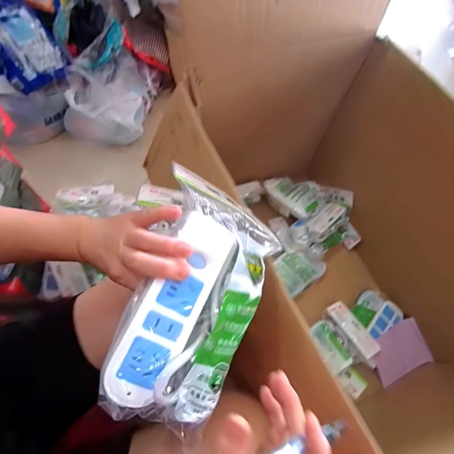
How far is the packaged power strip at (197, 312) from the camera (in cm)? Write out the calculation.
Edges: (201, 176), (115, 420)
True size ≈ 25.5 cm
Size in pixels = √((201 − 115)² + (420 − 176)²) = 259 px
Focal length ≈ 280 px
Distance from the camera = focal length × true size ÷ size in pixels = 280 × 25.5 ÷ 259 = 27.6 cm
